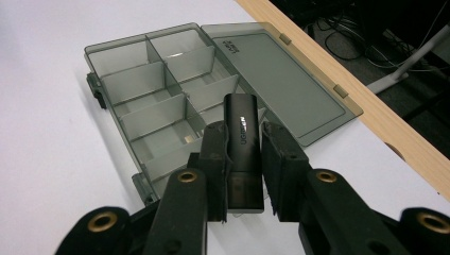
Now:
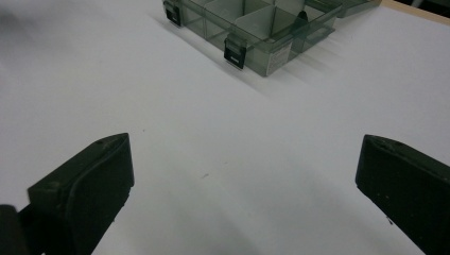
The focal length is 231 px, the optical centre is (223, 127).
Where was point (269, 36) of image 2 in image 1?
hidden
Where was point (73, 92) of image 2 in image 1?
out of view
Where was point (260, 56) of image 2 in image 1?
hidden
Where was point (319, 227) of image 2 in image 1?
out of view
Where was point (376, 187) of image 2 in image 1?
on the gripper
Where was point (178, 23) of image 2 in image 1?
[103, 106]
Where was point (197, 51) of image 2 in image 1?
[110, 159]
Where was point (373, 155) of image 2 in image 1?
on the gripper
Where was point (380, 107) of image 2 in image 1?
out of view
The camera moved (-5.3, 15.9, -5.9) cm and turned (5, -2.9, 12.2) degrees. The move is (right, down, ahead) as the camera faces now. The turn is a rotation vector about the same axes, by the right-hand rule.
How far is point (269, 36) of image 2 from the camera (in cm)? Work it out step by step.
Same point in image 1: hidden, so can't triangulate
Depth by eye ≈ 28.3 cm
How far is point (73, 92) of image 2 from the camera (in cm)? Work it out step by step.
Same point in image 1: out of view, so can't triangulate
Depth by eye ≈ 22.7 cm
